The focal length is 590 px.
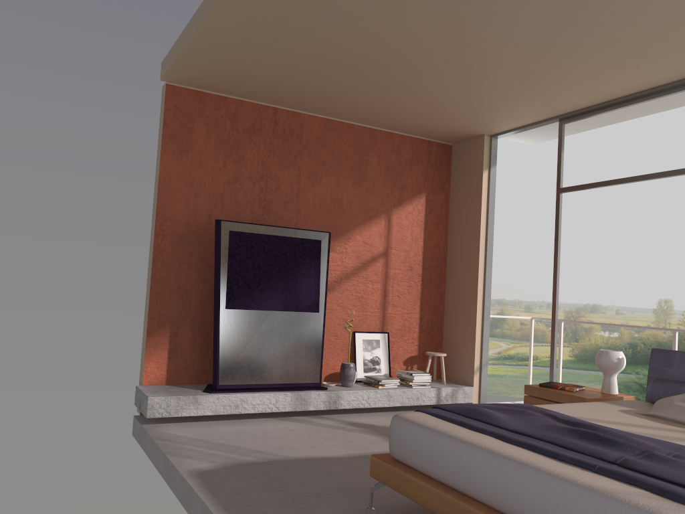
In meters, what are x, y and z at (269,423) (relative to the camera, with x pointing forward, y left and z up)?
(5.45, 0.67, -1.53)

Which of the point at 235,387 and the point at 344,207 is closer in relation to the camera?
the point at 235,387

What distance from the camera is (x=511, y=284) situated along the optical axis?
906 inches

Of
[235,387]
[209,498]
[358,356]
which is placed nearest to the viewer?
[209,498]

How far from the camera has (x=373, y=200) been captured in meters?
6.78

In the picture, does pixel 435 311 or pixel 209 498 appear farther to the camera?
pixel 435 311

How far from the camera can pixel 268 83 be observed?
559 centimetres

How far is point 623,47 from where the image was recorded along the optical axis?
4.36 metres

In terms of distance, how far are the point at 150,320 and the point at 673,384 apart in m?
4.36

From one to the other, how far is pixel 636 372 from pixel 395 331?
18.5m

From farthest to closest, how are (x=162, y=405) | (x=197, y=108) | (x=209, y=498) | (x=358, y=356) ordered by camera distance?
1. (x=358, y=356)
2. (x=197, y=108)
3. (x=162, y=405)
4. (x=209, y=498)

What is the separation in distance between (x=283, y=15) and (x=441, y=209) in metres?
3.65

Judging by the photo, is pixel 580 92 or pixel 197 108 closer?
pixel 580 92

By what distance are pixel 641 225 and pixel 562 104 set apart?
19.0 meters

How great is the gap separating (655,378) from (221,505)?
10.4ft

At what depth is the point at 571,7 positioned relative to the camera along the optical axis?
3.83 metres

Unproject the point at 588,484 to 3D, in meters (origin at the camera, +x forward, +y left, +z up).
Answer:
(2.27, -0.94, -0.87)

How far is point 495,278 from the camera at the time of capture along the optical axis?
23.1 m

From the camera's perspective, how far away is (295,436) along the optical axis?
506cm

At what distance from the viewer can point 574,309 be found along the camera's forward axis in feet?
73.9

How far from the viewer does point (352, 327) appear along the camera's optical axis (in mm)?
6605

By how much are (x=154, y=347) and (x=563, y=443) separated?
3.97 m

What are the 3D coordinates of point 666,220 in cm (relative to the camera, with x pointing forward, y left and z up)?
(2213, -1209, 136)
